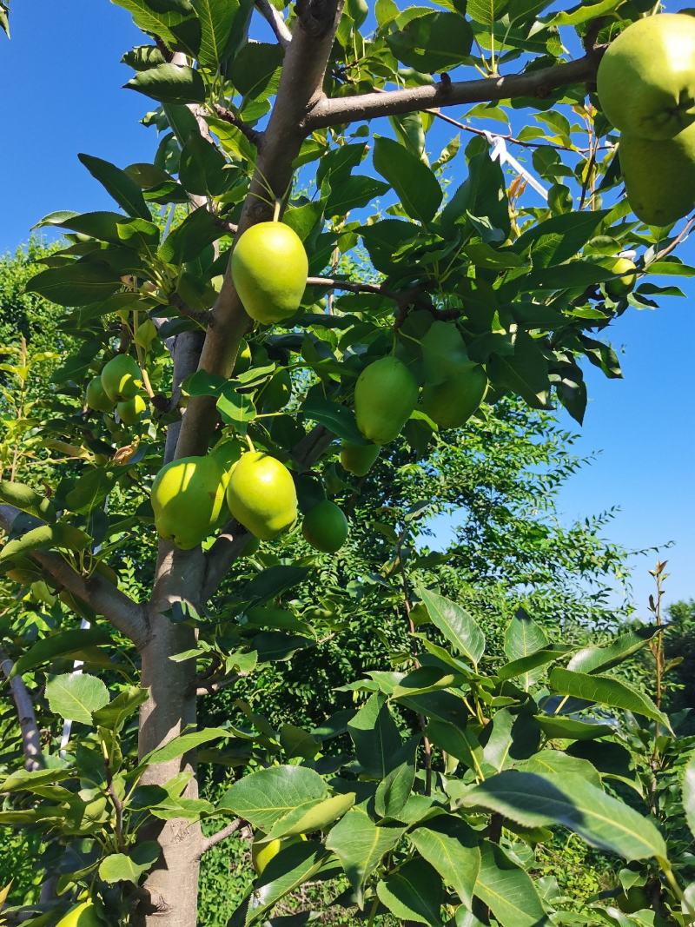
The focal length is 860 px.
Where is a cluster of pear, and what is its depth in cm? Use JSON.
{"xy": [403, 391], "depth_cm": 70.1}
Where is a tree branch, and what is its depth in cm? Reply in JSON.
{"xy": [450, 93], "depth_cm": 63.3}
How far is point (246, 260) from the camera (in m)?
0.647
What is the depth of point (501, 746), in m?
0.607
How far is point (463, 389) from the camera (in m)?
0.715
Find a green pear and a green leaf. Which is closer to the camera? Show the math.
Green pear: at (269, 272), depth ≈ 64.6 cm
Green leaf: at (570, 811), depth ≈ 43.4 cm
Comparison: 43.4 < 64.6
Closer to the camera: green leaf
